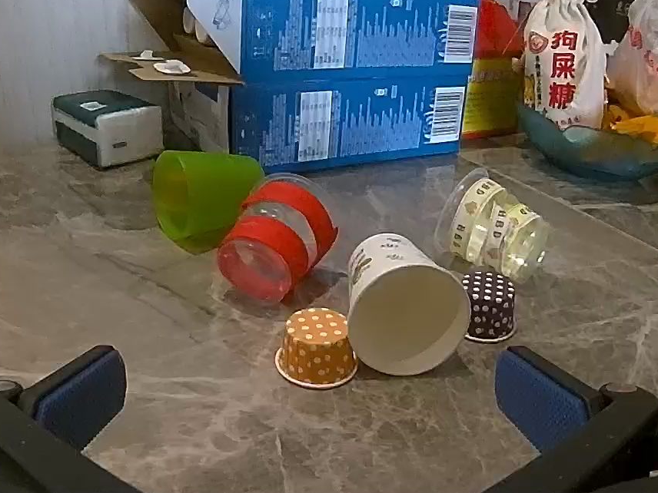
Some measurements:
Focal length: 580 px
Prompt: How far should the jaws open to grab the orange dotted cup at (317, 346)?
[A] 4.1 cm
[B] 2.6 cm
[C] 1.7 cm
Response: [A] 4.1 cm

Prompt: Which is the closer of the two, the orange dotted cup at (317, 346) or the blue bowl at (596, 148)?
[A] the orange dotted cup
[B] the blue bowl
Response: [A] the orange dotted cup

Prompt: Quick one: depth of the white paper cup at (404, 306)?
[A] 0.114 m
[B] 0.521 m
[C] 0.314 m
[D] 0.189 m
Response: [C] 0.314 m

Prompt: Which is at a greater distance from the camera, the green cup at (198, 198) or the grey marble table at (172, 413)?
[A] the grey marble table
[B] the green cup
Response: [B] the green cup

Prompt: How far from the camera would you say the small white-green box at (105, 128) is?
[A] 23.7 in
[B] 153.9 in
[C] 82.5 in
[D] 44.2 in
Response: [A] 23.7 in

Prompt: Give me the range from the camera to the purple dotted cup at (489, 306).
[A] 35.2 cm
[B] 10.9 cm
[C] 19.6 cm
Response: [A] 35.2 cm

